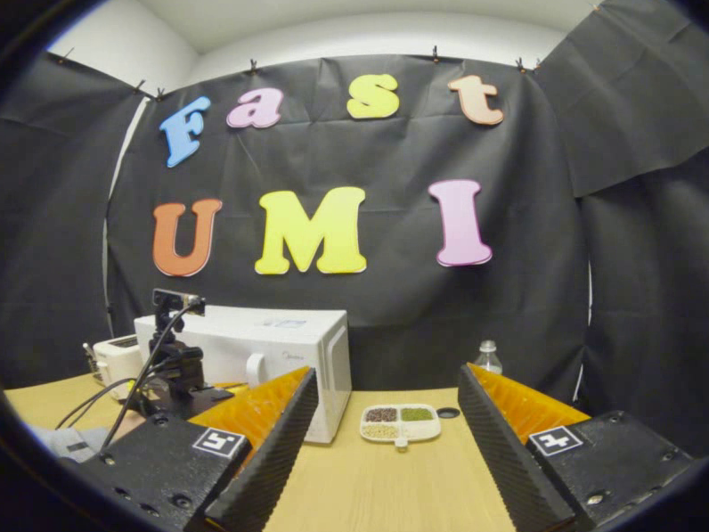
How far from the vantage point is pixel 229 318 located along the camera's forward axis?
584 mm

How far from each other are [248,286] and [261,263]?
0.302 ft

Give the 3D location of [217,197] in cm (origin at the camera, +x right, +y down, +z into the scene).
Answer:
(-48.3, -26.7, 89.2)

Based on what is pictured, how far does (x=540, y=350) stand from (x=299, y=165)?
1.006 metres

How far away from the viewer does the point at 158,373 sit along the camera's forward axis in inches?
11.57

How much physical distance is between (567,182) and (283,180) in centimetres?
94.1

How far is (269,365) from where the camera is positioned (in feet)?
1.384

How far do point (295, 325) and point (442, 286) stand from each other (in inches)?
16.73

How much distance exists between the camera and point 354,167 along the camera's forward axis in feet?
2.758

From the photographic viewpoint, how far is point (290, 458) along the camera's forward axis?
0.088 meters

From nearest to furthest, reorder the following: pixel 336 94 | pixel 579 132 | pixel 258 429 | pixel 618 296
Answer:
1. pixel 258 429
2. pixel 618 296
3. pixel 579 132
4. pixel 336 94

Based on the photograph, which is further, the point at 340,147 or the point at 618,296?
the point at 340,147

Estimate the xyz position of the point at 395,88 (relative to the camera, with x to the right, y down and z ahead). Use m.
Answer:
(0.137, -0.734, 0.846)

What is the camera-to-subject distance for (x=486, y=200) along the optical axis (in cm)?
75.0

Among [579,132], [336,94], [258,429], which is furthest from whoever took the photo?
[336,94]

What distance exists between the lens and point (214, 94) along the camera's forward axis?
2.893 ft

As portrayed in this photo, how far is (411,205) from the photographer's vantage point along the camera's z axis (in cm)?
80.0

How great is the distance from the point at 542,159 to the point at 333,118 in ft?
2.403

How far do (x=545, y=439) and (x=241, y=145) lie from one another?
1.106 meters

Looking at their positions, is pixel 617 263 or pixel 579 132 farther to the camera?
pixel 579 132

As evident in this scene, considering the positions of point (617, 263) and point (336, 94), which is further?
point (336, 94)

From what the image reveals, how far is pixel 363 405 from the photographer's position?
609 millimetres

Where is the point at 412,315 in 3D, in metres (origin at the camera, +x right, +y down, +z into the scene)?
(0.158, 0.156, 0.759)
